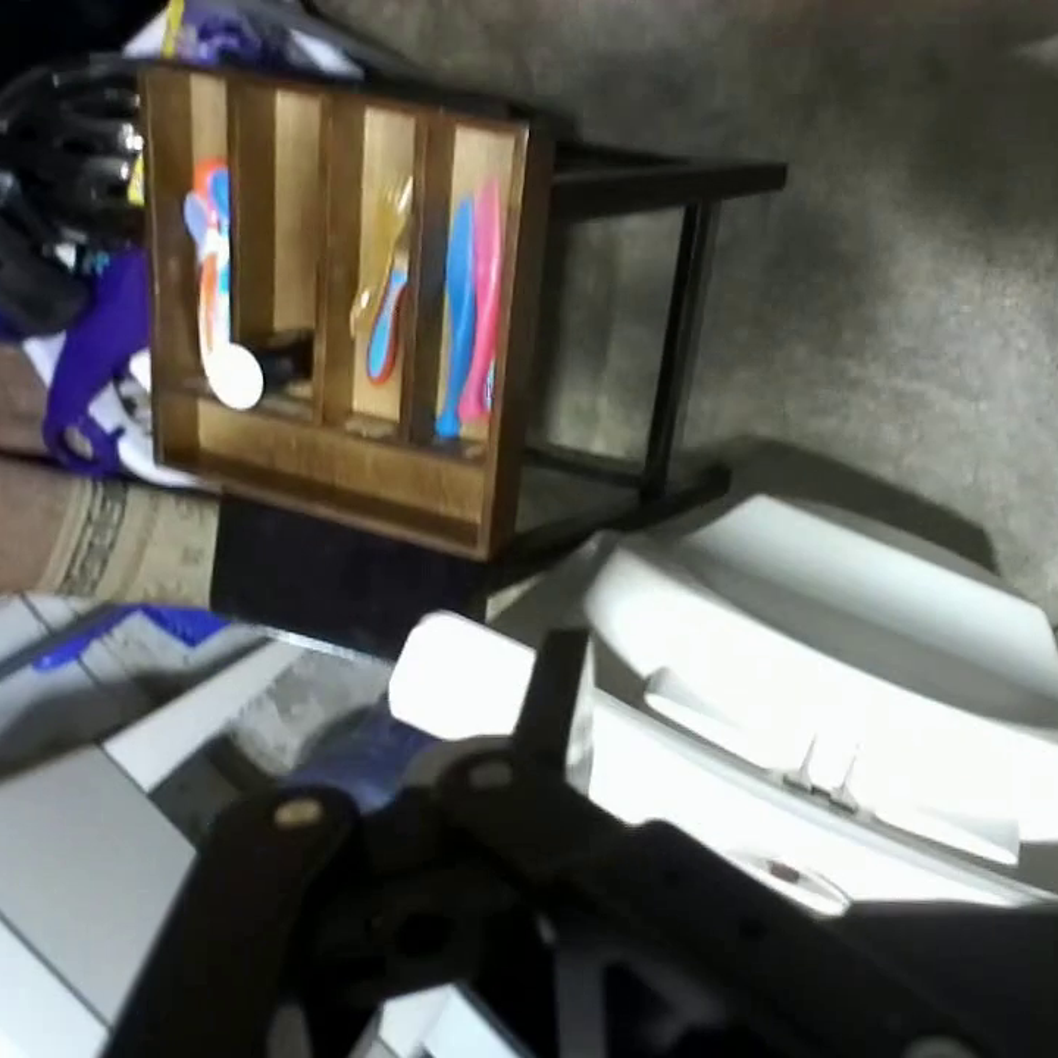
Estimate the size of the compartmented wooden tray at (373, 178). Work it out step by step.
Actual span ≈ 30.8 cm
Edge pixels: (307, 512), (350, 88)
Apparent span = √((350 - 307)² + (512 - 88)²) = 426 px
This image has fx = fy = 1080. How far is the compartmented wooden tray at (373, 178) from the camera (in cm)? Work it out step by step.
Distance from the camera = focal length · actual span / apparent span = 1080 · 30.8 / 426 = 78.1 cm
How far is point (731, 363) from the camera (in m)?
1.529
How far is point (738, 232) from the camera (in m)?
1.467
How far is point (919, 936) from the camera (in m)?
0.094
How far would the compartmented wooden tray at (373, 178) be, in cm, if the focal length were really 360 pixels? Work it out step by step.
Distance from the camera = focal length · actual span / apparent span = 360 · 30.8 / 426 = 26.0 cm
